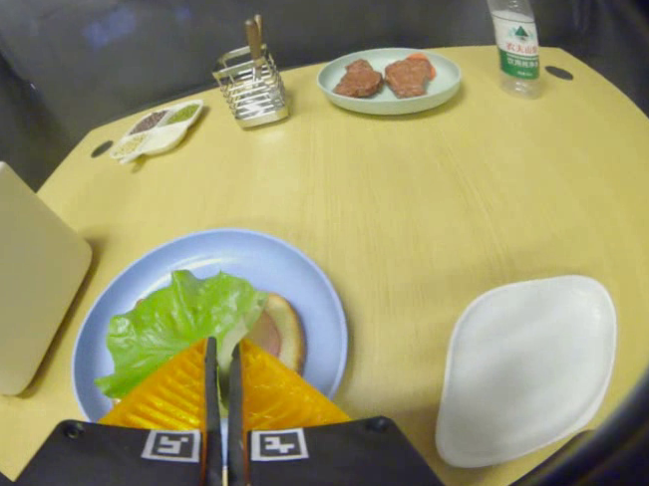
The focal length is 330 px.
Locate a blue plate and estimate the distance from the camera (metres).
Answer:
(221, 248), 0.253 metres

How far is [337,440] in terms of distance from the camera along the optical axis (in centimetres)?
7.1

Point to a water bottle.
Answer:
(512, 29)

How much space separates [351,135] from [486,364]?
0.309 m

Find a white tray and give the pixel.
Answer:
[525, 367]

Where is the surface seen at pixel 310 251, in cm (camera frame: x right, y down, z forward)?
(-1.1, 0.8, 26.6)

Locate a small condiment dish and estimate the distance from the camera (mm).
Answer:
[160, 128], 485 mm

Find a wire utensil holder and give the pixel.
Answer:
[253, 89]

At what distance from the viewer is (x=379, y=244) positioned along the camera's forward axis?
256 millimetres

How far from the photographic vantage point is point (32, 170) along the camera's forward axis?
1.925 feet

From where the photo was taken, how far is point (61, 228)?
9.73 inches

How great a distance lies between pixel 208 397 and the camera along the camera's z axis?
9.4 centimetres

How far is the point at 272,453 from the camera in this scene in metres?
0.064

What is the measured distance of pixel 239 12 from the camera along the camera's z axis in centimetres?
51.1

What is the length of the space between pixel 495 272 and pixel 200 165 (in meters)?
0.368

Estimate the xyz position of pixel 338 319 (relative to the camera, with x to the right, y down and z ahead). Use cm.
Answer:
(1.0, 5.1, 18.9)

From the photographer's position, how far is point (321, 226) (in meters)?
0.282

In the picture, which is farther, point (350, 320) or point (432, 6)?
point (432, 6)

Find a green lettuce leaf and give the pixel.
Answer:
(176, 321)

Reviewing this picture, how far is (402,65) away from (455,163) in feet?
0.811

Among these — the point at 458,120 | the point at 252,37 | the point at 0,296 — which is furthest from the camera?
the point at 458,120

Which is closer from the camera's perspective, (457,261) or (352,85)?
(457,261)

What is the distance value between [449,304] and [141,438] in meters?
0.199
